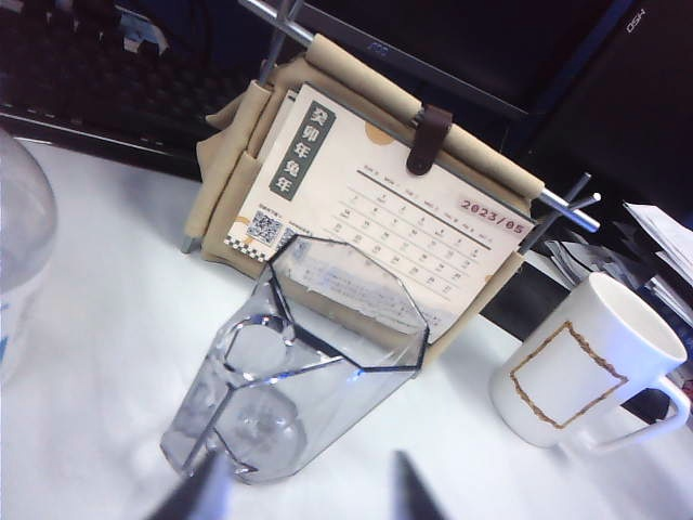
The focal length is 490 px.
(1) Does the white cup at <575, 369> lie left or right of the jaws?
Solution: right
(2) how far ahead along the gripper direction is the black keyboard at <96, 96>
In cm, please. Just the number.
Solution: 30.9
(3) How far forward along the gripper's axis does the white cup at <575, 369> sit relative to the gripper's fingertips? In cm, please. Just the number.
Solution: 20.5
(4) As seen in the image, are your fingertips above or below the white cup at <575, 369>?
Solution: Below
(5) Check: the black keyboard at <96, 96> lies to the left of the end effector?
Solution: Yep
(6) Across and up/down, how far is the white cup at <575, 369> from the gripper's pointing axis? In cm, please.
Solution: right 16.2, down 15.7
